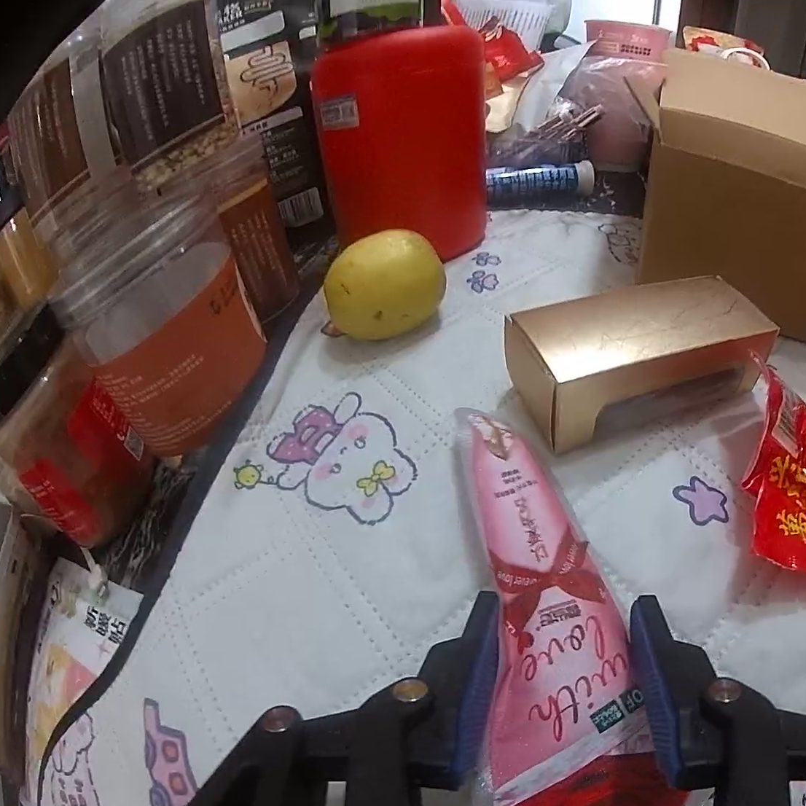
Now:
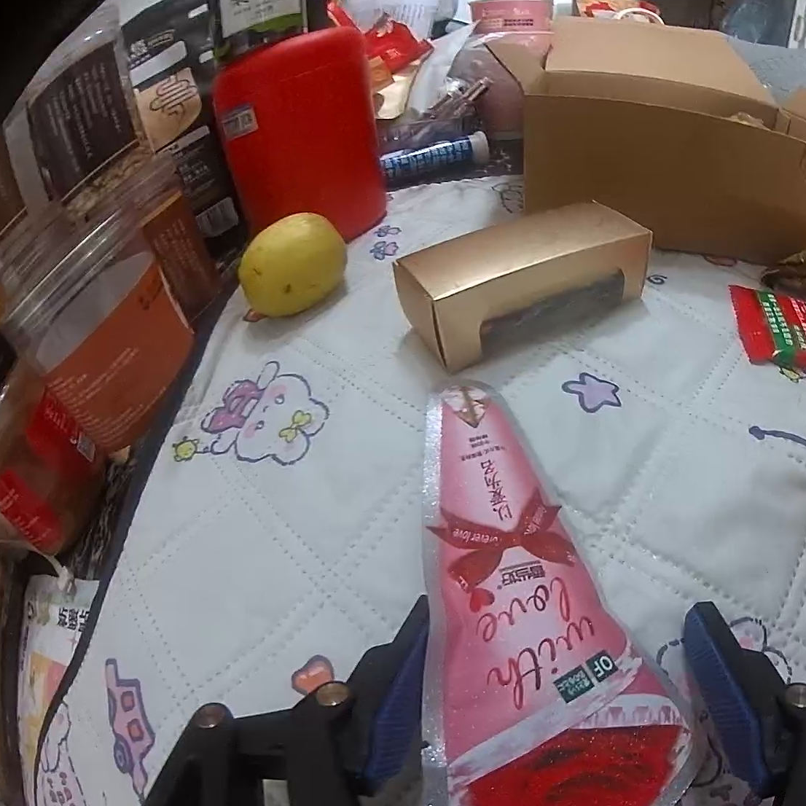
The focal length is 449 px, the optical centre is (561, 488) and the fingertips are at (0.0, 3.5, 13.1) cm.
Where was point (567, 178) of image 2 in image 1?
[688, 240]
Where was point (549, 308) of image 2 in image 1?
[664, 394]
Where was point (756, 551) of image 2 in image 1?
out of view
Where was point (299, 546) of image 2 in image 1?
[374, 620]
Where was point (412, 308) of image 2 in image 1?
[521, 371]
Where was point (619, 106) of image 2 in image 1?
[741, 172]
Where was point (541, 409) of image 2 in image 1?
[651, 515]
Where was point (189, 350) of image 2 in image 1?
[259, 362]
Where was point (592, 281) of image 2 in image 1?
[712, 372]
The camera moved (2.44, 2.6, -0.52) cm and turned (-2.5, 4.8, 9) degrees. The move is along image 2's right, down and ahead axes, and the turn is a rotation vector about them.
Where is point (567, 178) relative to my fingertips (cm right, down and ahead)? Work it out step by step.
In image 1: (688, 240)
Lens distortion: too large to triangulate
Estimated depth ~ 18.9 cm
Right of the camera ~ 0.3 cm
Down from the camera ~ -15.9 cm
From the fingertips = (right, down, depth) - fingertips = (0.3, -15.9, 18.9) - (0.0, 3.5, 13.1) = (0.3, -19.4, 5.8) cm
Between the fingers? no
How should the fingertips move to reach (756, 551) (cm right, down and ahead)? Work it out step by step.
In image 1: out of view, so can't triangulate
Estimated depth ~ 13.1 cm
Right of the camera ~ 6.2 cm
Down from the camera ~ 2.0 cm
From the fingertips = (right, down, depth) - fingertips = (6.2, 2.0, 13.1) - (0.0, 3.5, 13.1) = (6.2, -1.5, 0.0) cm
Between the fingers? no
